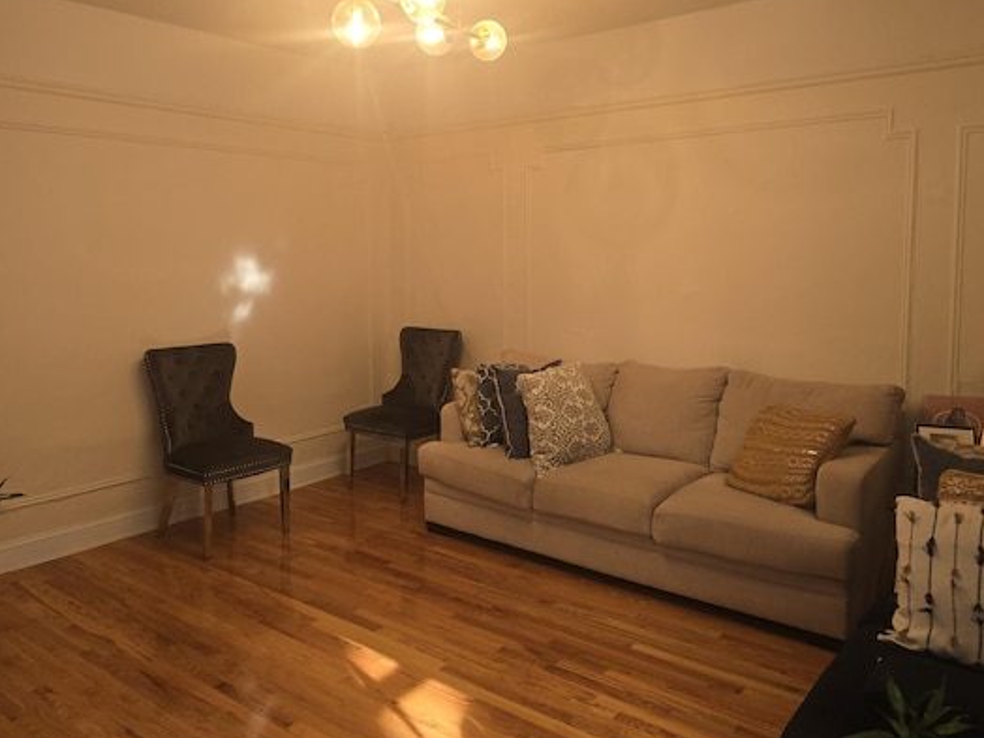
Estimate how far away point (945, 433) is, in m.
3.057
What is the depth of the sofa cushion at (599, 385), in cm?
422.3
